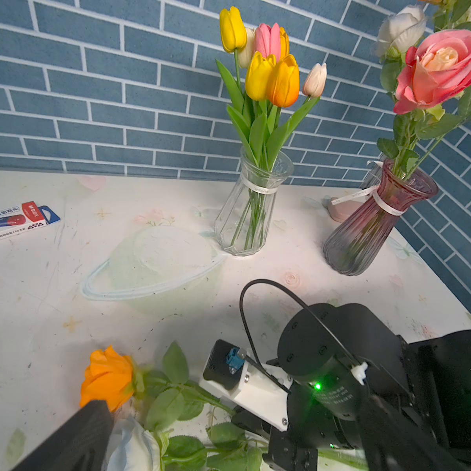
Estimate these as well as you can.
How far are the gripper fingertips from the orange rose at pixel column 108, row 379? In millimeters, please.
Around 241 mm.
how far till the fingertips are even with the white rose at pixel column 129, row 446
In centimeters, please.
Around 9 cm.
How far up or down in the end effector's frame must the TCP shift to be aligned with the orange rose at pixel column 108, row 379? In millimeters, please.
151 mm down.
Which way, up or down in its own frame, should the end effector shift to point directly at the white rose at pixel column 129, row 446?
Down.
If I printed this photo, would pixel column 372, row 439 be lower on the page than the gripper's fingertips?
Yes.
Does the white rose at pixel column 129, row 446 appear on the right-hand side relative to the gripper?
No.
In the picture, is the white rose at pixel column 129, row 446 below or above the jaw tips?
Below.
